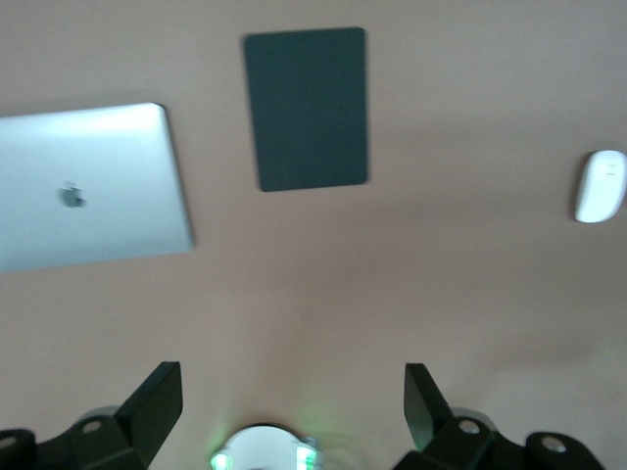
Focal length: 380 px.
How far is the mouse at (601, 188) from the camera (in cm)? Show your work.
Actual span: about 11.1 cm
Edge pixels: (595, 222), (609, 150)
Span in pixels = sqrt((609 - 595)^2 + (222 - 150)^2) = 73 px
Depth = focal length * actual span / span in pixels = 380 * 11.1 / 73 = 57.8 cm
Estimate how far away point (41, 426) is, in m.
0.665
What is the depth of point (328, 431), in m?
0.720
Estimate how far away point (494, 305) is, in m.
0.653
